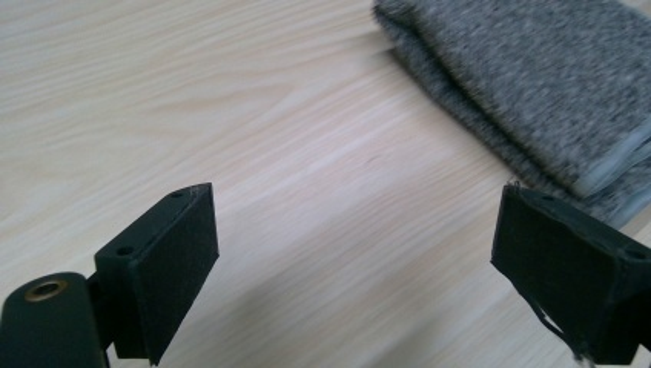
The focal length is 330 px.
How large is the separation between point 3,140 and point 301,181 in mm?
133

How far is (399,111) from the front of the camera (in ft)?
0.544

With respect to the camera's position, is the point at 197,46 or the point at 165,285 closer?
the point at 165,285

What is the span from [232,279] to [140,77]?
0.121m

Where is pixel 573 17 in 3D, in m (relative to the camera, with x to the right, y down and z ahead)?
(0.130, -0.088, 0.174)

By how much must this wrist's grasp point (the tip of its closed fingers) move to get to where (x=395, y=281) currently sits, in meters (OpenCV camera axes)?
(0.015, 0.028, 0.006)

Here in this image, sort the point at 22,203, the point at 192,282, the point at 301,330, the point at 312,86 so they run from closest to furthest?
the point at 192,282 → the point at 301,330 → the point at 22,203 → the point at 312,86

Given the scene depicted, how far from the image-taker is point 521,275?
84 millimetres

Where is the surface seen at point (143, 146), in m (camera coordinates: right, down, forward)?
(-0.081, -0.017, 0.147)

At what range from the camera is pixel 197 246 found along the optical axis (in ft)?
0.275

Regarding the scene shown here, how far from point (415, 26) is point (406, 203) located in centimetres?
9.3

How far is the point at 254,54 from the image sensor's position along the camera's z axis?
0.184m

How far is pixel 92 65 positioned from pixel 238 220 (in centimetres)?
12.6

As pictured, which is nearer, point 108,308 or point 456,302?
point 108,308

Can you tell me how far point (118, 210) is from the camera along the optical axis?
0.130 m

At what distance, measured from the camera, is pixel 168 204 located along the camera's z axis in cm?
8.0

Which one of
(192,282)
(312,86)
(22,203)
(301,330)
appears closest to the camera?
(192,282)

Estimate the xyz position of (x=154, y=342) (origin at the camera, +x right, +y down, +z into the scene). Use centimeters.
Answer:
(-3.5, 3.2, 6.7)

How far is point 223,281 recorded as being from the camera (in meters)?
0.117

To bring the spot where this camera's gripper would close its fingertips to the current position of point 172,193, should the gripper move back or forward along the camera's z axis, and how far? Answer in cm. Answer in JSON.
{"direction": "back", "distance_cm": 2.8}

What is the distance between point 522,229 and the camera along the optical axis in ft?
0.271

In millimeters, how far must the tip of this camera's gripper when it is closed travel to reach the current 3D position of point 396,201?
31

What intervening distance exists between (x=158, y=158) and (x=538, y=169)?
164mm

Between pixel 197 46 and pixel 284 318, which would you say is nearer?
pixel 284 318

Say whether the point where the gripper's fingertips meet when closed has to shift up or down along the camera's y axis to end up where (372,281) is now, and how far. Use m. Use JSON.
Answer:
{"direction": "down", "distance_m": 0.027}

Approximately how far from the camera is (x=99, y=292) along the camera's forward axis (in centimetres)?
6.3

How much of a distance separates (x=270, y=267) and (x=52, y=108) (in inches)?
5.24
